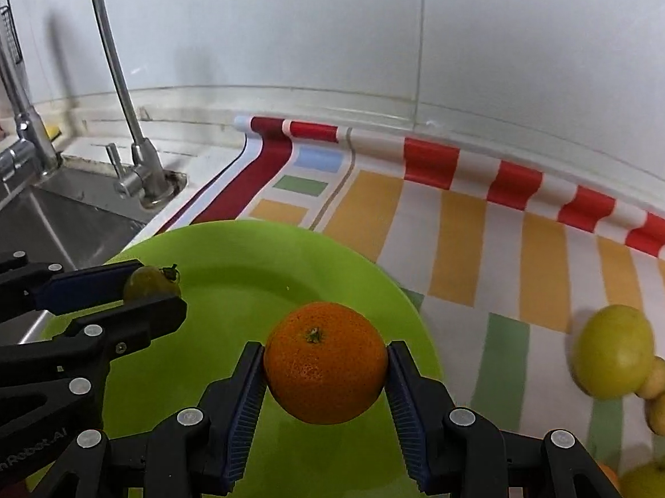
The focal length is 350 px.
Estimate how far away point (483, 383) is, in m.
0.157
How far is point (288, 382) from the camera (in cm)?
10.1
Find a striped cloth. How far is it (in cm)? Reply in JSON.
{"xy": [505, 256], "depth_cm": 21.7}
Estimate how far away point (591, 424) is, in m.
0.130
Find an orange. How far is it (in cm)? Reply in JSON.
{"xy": [324, 358], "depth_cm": 9.9}
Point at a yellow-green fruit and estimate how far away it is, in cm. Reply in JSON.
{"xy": [612, 353], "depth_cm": 12.2}
